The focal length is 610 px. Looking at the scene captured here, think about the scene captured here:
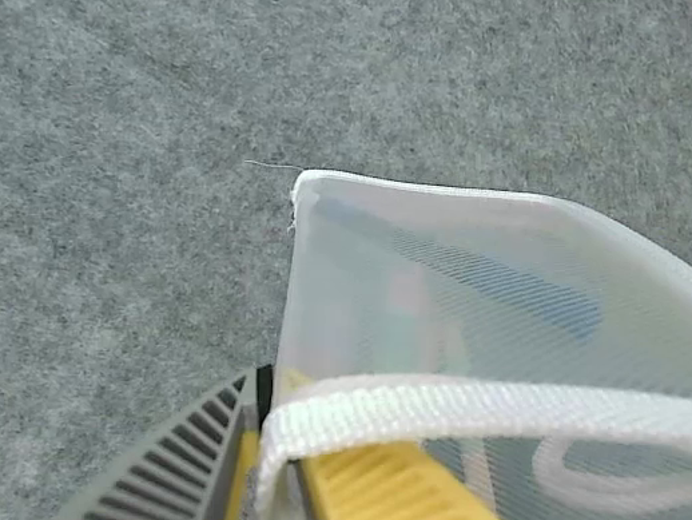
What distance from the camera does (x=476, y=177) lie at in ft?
1.008

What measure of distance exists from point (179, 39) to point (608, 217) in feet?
0.761

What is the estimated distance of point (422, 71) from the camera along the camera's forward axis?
30.4 cm

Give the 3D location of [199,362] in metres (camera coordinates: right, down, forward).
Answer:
(-0.064, 0.045, 0.264)

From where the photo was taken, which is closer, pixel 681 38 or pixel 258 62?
pixel 258 62

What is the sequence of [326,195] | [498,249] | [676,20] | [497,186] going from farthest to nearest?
[676,20]
[497,186]
[326,195]
[498,249]

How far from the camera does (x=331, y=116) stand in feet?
0.949

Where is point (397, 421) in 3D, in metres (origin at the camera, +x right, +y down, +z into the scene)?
(0.007, 0.022, 0.082)

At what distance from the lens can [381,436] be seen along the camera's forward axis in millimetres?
81

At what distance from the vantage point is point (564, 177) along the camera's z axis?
1.055 ft

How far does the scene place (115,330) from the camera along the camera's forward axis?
255mm

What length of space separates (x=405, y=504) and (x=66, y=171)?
0.232 metres

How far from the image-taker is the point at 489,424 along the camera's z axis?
0.278ft

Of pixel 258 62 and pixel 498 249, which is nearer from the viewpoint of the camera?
pixel 498 249

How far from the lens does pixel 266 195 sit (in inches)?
10.92

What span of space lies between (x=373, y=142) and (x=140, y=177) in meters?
0.109

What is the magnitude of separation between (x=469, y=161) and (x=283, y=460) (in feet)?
0.811

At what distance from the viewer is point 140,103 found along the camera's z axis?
0.871 ft

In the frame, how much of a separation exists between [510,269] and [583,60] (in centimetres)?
17.3

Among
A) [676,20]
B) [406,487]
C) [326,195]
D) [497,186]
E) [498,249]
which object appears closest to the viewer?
[406,487]

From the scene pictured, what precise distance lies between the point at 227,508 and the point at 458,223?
0.542ft

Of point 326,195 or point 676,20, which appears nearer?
point 326,195

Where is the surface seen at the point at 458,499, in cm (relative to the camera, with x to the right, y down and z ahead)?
(1.3, 2.8, 7.1)
